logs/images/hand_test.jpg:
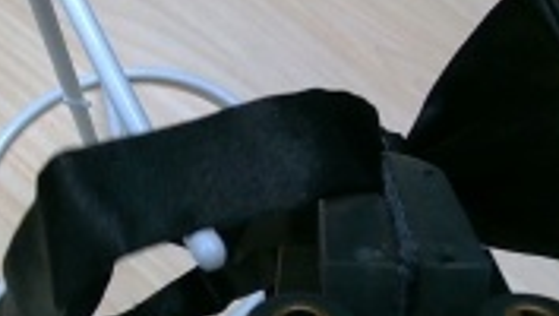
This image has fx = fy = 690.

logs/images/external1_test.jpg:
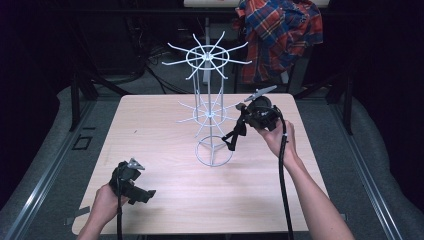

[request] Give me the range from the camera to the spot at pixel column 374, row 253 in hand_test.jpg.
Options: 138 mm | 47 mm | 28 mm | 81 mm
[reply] 81 mm
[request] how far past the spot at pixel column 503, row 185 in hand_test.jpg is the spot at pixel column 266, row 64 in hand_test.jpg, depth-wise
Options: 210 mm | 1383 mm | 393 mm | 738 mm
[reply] 210 mm
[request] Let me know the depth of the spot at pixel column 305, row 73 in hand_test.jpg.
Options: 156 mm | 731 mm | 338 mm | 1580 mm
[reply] 338 mm
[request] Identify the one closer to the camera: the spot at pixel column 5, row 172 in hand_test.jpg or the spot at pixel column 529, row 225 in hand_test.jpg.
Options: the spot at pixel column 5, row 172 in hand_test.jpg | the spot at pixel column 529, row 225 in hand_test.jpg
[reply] the spot at pixel column 529, row 225 in hand_test.jpg
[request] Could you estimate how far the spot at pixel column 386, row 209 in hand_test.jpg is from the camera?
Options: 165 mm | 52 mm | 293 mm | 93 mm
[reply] 93 mm
